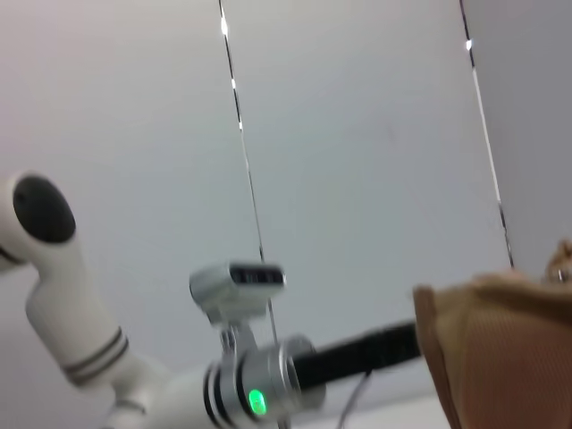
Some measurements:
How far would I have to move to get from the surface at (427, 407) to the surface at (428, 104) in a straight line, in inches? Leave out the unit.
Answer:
19.1
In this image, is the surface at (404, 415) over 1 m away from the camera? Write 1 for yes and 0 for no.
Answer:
0
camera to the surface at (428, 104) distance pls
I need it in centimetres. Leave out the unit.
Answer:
91.8
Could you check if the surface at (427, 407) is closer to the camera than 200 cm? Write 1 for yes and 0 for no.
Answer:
1
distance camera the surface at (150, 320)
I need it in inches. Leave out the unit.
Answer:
32.5
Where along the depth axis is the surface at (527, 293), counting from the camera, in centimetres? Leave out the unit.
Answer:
25.6
